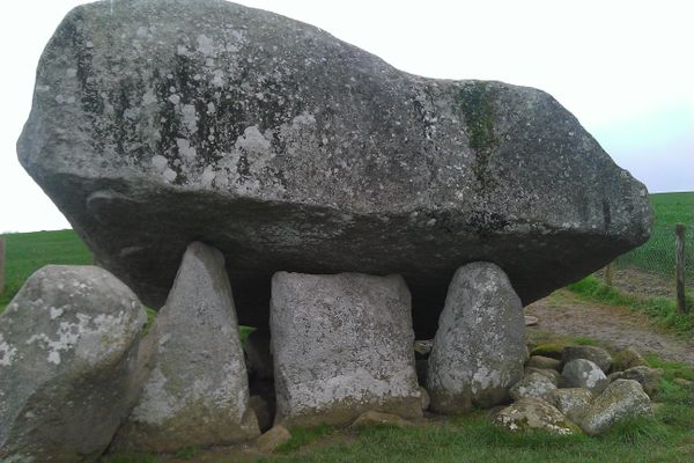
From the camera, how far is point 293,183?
7180mm

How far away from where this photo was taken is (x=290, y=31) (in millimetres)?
7508

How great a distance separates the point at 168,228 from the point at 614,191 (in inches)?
202

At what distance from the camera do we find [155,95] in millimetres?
6895

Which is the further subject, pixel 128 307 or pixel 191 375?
pixel 191 375

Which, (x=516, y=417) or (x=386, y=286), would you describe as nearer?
(x=516, y=417)

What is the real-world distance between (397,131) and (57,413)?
4.35m

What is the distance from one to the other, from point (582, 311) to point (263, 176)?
31.8ft

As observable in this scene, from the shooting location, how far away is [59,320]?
5480mm

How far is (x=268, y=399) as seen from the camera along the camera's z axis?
8445 mm

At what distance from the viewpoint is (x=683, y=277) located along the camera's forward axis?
41.5 feet

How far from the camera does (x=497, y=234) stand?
8.06 m

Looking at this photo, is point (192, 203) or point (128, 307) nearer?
point (128, 307)

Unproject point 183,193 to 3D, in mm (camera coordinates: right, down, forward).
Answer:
(-1578, -362, 6852)

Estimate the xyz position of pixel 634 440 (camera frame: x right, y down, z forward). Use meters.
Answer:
(2.72, 1.98, 6.72)

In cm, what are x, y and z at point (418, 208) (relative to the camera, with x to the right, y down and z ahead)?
(76, -24, 758)

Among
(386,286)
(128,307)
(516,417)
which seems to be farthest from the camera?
(386,286)

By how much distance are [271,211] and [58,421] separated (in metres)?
2.81

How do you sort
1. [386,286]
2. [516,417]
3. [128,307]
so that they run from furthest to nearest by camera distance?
[386,286]
[516,417]
[128,307]

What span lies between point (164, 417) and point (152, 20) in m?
3.86

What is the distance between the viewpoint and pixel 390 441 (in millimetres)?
6812

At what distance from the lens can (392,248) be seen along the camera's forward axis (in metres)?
7.94

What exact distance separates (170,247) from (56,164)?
5.10 feet
